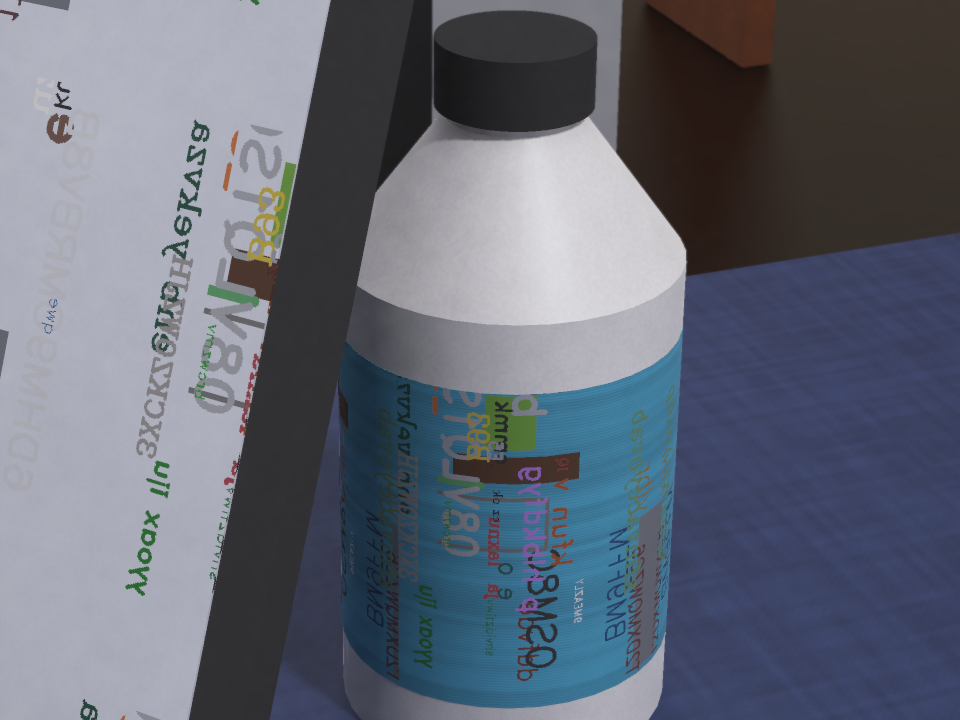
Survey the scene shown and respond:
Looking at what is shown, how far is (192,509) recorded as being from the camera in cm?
34.5

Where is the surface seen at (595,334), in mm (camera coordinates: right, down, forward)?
(21, -5, 419)

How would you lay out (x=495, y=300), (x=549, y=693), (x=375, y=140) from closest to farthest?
(x=375, y=140), (x=495, y=300), (x=549, y=693)

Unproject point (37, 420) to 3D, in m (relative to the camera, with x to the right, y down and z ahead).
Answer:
(-0.068, 0.009, 0.358)

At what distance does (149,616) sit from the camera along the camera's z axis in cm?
34.9

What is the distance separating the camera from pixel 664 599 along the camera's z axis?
1.535 ft

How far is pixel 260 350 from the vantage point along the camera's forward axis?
0.340 m

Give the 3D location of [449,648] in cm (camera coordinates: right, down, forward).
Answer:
(-0.6, 5.5, 44.7)

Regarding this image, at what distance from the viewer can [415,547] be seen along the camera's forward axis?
44.1cm

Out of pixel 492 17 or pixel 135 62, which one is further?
pixel 492 17

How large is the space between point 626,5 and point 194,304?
3309 millimetres

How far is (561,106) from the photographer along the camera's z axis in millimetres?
418

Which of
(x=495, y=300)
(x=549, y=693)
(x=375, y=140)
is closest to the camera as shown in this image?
(x=375, y=140)

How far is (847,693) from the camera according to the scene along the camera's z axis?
19.02 inches

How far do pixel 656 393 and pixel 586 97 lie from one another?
5.7 centimetres

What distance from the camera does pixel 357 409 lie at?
1.445 ft

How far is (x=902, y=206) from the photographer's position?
288.9 centimetres

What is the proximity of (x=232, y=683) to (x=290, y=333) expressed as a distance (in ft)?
0.172

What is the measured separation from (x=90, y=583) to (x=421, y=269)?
97mm

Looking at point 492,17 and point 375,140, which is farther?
point 492,17

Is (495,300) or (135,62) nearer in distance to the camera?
(135,62)
